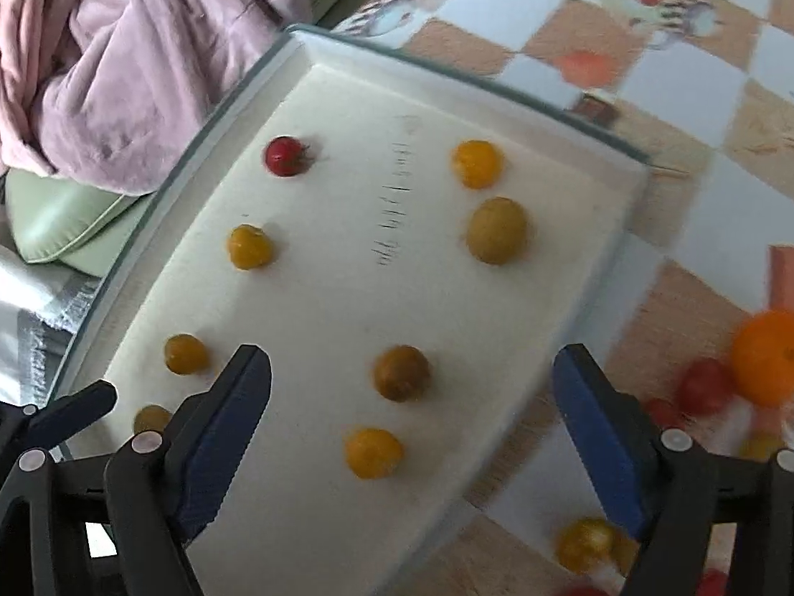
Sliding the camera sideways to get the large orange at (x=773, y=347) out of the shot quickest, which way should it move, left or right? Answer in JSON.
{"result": "left"}

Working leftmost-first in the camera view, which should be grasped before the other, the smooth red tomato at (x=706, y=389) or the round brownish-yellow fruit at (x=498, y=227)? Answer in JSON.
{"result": "the round brownish-yellow fruit"}

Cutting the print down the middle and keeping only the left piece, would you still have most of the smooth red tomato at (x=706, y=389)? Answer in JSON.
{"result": "no"}

